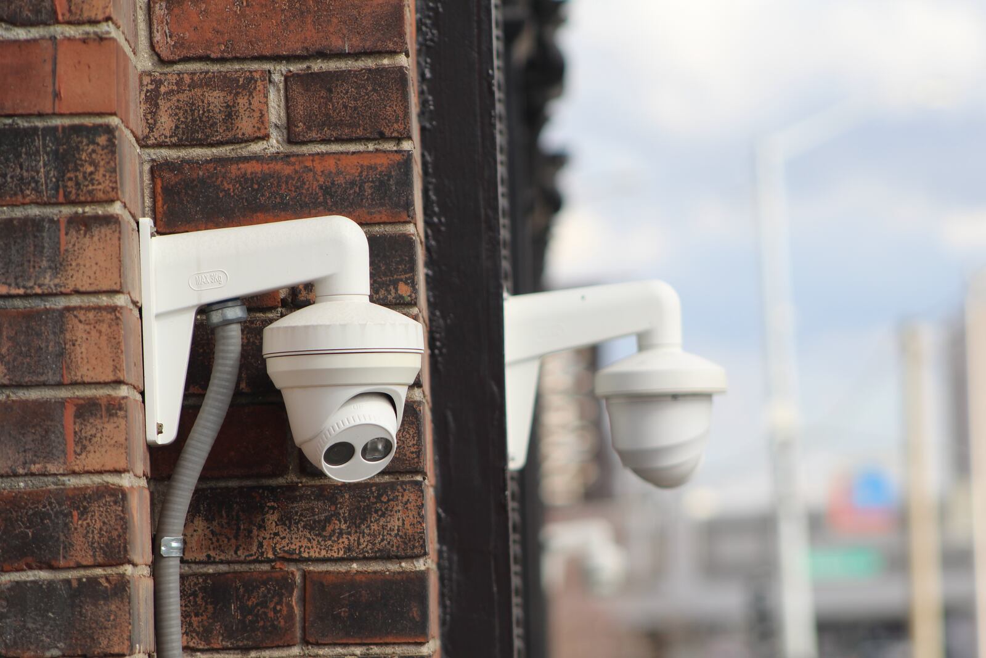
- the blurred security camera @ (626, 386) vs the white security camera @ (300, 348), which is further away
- The blurred security camera.
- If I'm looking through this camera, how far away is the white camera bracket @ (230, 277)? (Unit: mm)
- 1449mm.
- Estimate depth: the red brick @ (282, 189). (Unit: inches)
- 59.8in.
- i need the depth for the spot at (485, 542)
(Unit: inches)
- 63.2in.
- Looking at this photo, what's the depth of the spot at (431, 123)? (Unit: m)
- 1.623m.
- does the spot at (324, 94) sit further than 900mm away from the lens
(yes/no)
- Yes.
